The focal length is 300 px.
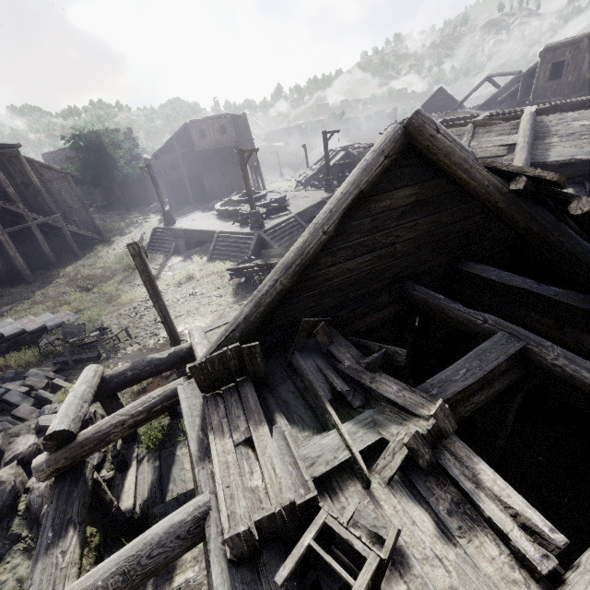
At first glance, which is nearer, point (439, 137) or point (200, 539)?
point (200, 539)

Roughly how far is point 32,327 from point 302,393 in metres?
16.1

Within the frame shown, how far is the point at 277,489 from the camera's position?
3.05m

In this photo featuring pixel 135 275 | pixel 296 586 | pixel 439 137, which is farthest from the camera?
pixel 135 275

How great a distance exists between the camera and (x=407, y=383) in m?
7.61

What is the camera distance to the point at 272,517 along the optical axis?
265 cm

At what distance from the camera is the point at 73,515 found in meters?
4.16

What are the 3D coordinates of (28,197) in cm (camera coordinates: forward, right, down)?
(2492, -2255, -822)

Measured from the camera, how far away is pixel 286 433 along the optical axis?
353cm

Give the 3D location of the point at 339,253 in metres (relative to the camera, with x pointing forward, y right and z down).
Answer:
(5.53, 0.84, -0.77)

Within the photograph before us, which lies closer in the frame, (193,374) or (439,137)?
(193,374)

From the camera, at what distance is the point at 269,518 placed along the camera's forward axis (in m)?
2.64

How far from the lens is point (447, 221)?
20.9 ft

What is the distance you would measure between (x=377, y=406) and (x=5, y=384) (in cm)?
1251

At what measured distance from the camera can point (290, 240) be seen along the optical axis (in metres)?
19.7

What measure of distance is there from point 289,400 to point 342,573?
2369mm

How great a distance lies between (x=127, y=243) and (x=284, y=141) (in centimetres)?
8071

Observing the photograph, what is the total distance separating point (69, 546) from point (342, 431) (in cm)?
389

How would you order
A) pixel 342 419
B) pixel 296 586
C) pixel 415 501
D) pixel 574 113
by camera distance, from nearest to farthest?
pixel 296 586
pixel 415 501
pixel 342 419
pixel 574 113

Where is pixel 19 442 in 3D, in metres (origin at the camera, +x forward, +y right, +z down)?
(7.60, -7.09, 3.79)

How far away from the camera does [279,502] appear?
2930mm

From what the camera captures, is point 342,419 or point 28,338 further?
point 28,338

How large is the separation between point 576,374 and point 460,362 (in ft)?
4.35
